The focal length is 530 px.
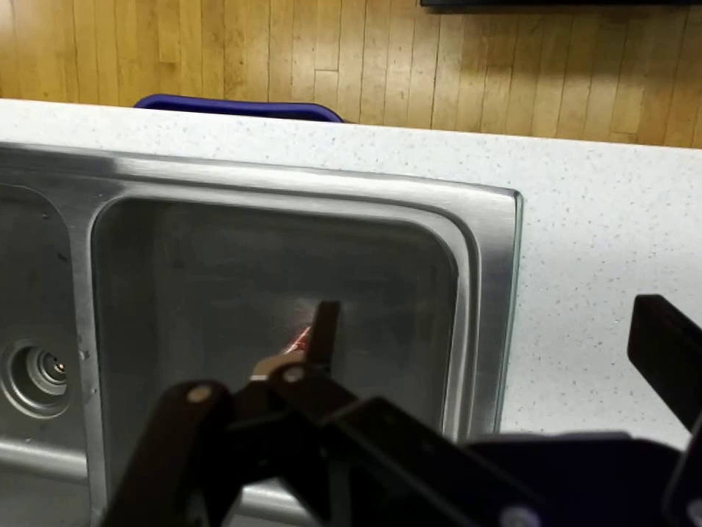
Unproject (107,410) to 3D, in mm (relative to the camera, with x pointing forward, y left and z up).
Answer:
(591, 259, -157)

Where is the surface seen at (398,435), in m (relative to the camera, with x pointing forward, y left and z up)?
(0.088, -0.008, -0.028)

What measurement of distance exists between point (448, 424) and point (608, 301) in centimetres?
18.1

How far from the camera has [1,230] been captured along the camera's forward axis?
71.1 centimetres

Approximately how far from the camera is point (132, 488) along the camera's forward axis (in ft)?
0.279

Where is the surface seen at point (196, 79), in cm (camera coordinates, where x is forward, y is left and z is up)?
(136.5, 38.7, 46.2)

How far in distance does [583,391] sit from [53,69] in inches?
60.22

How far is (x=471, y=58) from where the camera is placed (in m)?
1.203

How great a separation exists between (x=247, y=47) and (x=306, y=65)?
0.501 ft

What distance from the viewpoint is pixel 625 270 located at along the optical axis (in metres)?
0.423

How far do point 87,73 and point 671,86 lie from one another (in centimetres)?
142.1

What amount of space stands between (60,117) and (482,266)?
0.409m

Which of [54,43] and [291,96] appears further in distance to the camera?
[54,43]

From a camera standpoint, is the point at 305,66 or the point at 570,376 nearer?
the point at 570,376

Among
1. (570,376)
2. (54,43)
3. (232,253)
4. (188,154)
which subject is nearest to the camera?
(570,376)

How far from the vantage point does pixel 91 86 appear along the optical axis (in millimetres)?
1437

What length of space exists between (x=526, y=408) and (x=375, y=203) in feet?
0.746

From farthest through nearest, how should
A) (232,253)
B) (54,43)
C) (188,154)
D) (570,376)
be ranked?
1. (54,43)
2. (232,253)
3. (188,154)
4. (570,376)

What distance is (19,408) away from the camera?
779mm

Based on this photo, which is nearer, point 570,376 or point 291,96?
point 570,376

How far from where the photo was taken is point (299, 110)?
0.802m

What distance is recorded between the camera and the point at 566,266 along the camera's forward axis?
1.421 ft

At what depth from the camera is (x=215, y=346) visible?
681 millimetres
